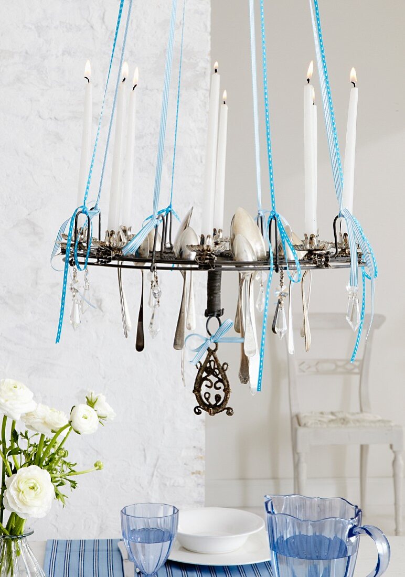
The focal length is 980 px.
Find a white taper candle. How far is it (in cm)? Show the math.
Location: (211, 155)
Edges: (206, 234), (215, 62)
Size in pixels = √((215 − 206)² + (234 − 62)²) = 172 px
Real size ≈ 23.5 cm
Depth = focal length × real size ÷ size in pixels = 980 × 23.5 ÷ 172 = 133.9 cm
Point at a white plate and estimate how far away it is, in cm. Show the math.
Location: (233, 558)
Edges: (169, 558), (269, 549)
Size in pixels = √((269 − 169)² + (558 − 549)²) = 100 px
Real size ≈ 17.9 cm
Depth = focal length × real size ÷ size in pixels = 980 × 17.9 ÷ 100 = 175.4 cm
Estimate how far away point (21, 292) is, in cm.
231.6
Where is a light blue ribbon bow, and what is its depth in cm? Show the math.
Location: (212, 340)
Edges: (191, 351), (233, 324)
Size in pixels = √((233 − 191)² + (351 − 324)²) = 50 px
Real size ≈ 7.2 cm
Depth = focal length × real size ÷ size in pixels = 980 × 7.2 ÷ 50 = 141.1 cm
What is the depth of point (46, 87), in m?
2.322
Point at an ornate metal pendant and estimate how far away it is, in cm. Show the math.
Location: (212, 386)
Edges: (210, 348), (213, 415)
Size in pixels = √((213 − 210)² + (415 − 348)²) = 67 px
Real size ≈ 10.0 cm
Depth = focal length × real size ÷ size in pixels = 980 × 10.0 ÷ 67 = 146.3 cm
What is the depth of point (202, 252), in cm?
129.6
